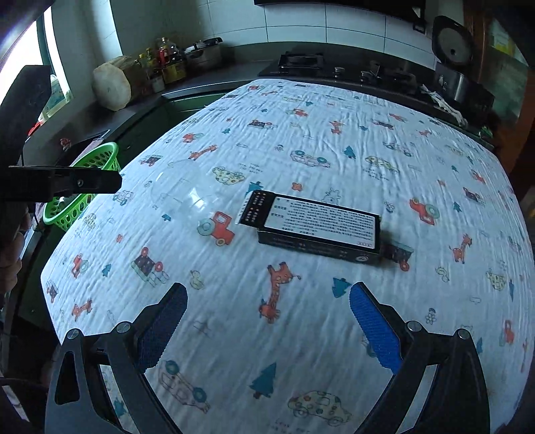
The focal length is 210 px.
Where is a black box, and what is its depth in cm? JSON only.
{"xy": [288, 222], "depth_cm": 18.0}
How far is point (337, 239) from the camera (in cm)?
16.3
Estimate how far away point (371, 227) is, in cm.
16.6
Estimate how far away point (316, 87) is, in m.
0.457
